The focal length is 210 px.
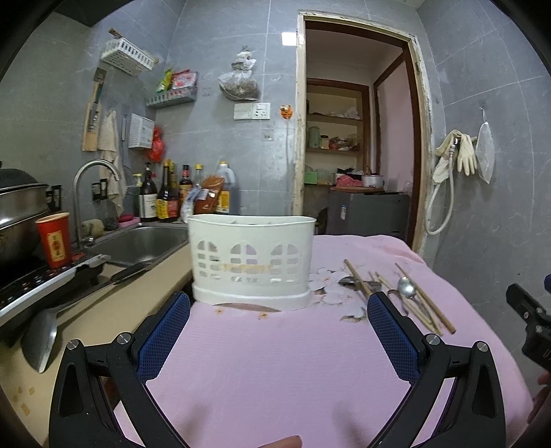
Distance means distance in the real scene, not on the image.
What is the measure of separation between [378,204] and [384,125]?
998mm

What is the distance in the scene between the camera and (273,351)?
21.4 centimetres

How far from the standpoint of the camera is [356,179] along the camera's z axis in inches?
79.40

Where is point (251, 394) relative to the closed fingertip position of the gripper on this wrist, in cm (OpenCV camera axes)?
(-2.3, 11.5, 2.2)

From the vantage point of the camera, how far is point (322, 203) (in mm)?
2293

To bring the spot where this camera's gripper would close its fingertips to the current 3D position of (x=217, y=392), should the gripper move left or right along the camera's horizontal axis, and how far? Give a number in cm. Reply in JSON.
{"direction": "left", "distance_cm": 5.5}

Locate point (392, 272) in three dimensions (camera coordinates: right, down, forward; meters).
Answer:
(0.257, 0.088, 0.414)

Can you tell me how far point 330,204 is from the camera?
1.71m

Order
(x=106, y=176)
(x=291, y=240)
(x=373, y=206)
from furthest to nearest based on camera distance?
(x=373, y=206), (x=106, y=176), (x=291, y=240)

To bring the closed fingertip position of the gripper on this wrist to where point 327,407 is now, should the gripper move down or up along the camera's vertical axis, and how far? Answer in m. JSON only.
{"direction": "down", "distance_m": 0.121}

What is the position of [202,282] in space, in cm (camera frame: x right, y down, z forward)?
(-11.3, 7.5, 30.1)

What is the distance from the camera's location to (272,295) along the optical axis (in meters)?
0.29

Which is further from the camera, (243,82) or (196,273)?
(243,82)

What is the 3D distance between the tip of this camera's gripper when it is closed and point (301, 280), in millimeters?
173

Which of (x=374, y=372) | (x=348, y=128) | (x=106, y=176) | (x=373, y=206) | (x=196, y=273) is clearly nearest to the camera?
(x=374, y=372)

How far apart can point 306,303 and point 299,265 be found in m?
0.06

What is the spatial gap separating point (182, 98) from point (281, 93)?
0.48 meters

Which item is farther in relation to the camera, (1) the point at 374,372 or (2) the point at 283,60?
(2) the point at 283,60

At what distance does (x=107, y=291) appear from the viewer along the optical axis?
27.4cm

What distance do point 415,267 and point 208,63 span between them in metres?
1.26

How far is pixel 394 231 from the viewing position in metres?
1.36

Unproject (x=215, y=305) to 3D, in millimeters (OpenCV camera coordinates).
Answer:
(-92, 110, 296)

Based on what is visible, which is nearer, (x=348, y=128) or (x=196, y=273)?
(x=196, y=273)

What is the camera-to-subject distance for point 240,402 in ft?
0.47

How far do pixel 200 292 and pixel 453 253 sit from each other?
1.16 m

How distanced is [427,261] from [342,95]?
2.03m

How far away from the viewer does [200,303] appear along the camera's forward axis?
302 mm
